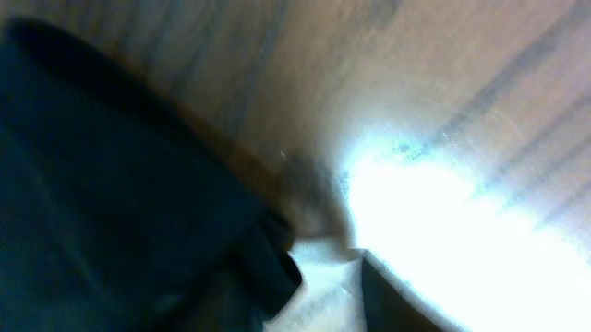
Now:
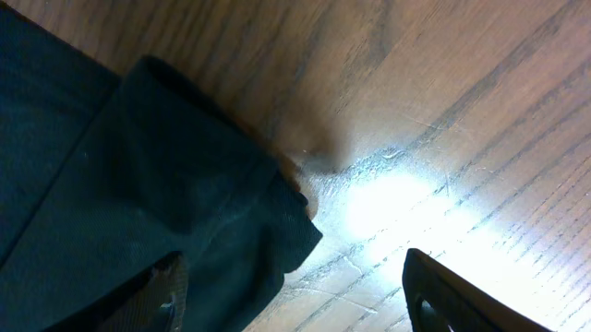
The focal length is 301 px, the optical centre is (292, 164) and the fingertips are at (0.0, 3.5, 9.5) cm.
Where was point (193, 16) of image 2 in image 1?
out of view
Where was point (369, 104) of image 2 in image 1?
[373, 83]
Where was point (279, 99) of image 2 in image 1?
[241, 80]
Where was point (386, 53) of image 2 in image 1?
[396, 8]
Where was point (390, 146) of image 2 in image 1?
[402, 142]
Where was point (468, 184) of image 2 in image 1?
[508, 190]
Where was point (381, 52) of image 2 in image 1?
[389, 5]
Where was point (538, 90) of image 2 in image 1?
out of view
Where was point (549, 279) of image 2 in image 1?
out of view
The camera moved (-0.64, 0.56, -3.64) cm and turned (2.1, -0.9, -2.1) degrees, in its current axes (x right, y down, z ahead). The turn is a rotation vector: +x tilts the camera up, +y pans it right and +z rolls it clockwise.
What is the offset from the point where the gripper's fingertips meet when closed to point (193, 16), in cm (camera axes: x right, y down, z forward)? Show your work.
In image 1: out of view, so can't triangulate
Estimated depth ≈ 10.8 cm
Right of the camera = (x − centre x) × depth / focal length = (193 − 292) × 10.8 / 301 = -3.6 cm
Down from the camera = (y − centre y) × depth / focal length = (16 − 164) × 10.8 / 301 = -5.3 cm
From the fingertips = (right, down, depth) − fingertips = (-3.6, -5.3, 10.8) − (0.0, 3.5, 9.5) = (-3.6, -8.8, 1.3) cm
Is that point where the fingertips would close? no
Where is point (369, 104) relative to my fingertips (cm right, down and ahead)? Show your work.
In image 1: (373, 83)
Lens distortion: small
With the camera's turn undone = (373, 83) rotated by (-2.1, 0.9, 2.1) degrees = (380, 97)
Disparity in x = 380 − 369 = 11 px
Pixels from centre = 380 − 292 = 88 px
Depth = (focal length × move right − pixels from centre × move ahead) / disparity = (301 × (-0.64) − 88 × (-3.64)) / 11 = (-192.64 − (-320.32)) / 11 = 127.68 / 11 = 11.6 cm
Right of the camera = (x − centre x) × depth / focal length = (369 − 292) × 11.6 / 301 = 3.0 cm
Down from the camera = (y − centre y) × depth / focal length = (104 − 164) × 11.6 / 301 = -2.3 cm
From the fingertips = (right, down, depth) − fingertips = (3.0, -2.3, 11.6) − (0.0, 3.5, 9.5) = (3.0, -5.8, 2.1) cm
Is that point where the fingertips would close? no
